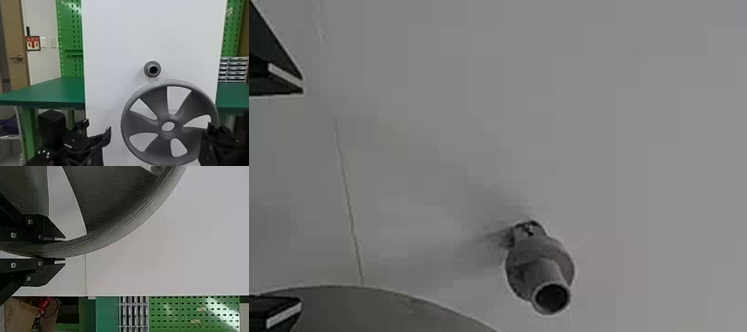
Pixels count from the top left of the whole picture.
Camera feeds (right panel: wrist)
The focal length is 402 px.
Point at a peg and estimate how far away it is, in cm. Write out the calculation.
Pixel: (538, 262)
Edges: (505, 274), (573, 261)
Size in the image = sqrt((573 - 505)**2 + (274 - 261)**2) = 69 px
Physical size ~ 6.7 cm
Depth = focal length * physical size / size in the image = 402 * 6.7 / 69 = 39.0 cm
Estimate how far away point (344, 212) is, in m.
0.44
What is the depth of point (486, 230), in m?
0.46
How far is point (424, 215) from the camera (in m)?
0.45
